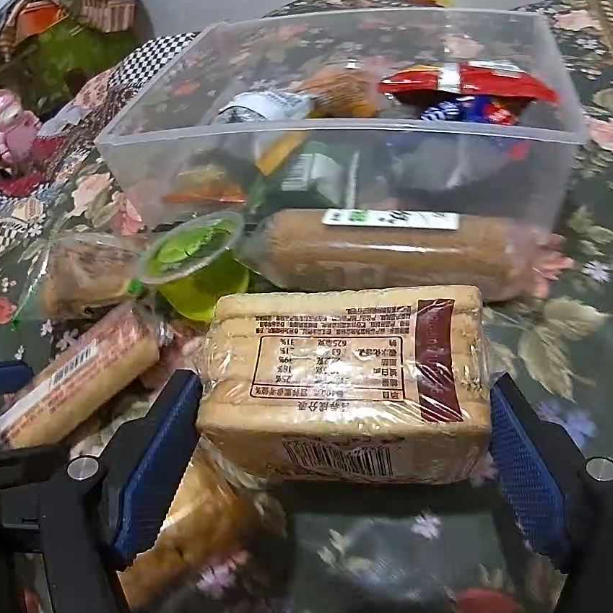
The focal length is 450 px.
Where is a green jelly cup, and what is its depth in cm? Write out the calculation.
Pixel: (193, 266)
Endpoints: (163, 296), (242, 232)
Size in the image = √((242 − 163)² + (296 − 232)²) = 102 px
True size ≈ 4.6 cm
Depth = focal length × true size ÷ size in the image = 450 × 4.6 ÷ 102 = 20.3 cm
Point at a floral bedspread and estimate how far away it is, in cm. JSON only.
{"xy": [381, 605], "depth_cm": 11.8}
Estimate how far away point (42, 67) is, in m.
1.180
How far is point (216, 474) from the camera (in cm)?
13.8
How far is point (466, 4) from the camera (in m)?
1.216
